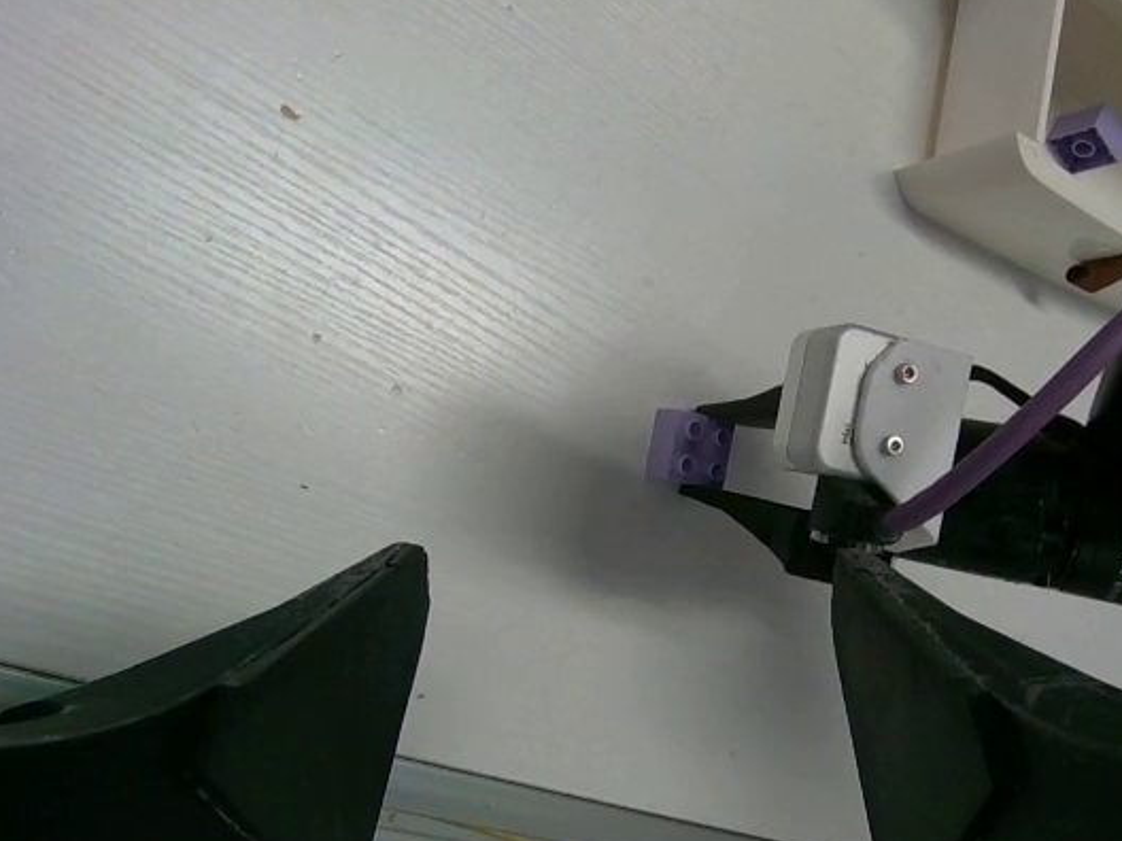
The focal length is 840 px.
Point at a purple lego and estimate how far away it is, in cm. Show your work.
Location: (1089, 139)
Endpoints: (1080, 110), (1095, 165)
Size in pixels = sqrt((1095 - 1080)^2 + (165 - 110)^2) = 57 px
Real size ≈ 3.4 cm
Depth = focal length * real size / size in pixels = 840 * 3.4 / 57 = 50.1 cm
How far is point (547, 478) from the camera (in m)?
0.356
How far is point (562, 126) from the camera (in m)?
0.351
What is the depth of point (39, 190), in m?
0.260
